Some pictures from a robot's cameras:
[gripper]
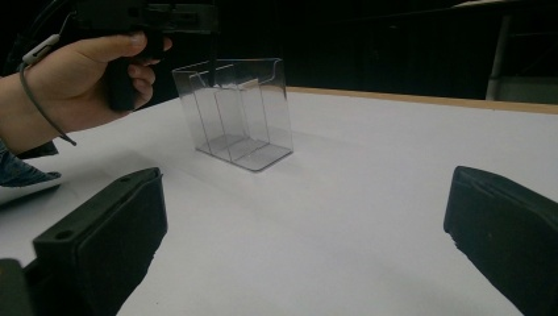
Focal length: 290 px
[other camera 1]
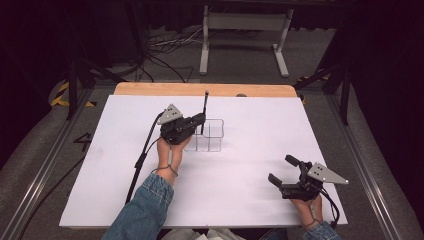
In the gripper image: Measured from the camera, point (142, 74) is 32.0 cm away.
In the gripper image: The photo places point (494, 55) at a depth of 134.8 cm.
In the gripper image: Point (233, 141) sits 29.9 cm from the camera.
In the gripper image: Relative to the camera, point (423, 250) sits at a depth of 17.4 cm.
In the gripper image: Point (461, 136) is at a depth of 30.5 cm.
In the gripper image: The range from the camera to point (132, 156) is 38.6 cm.
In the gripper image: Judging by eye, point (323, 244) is 19.1 cm from the camera.
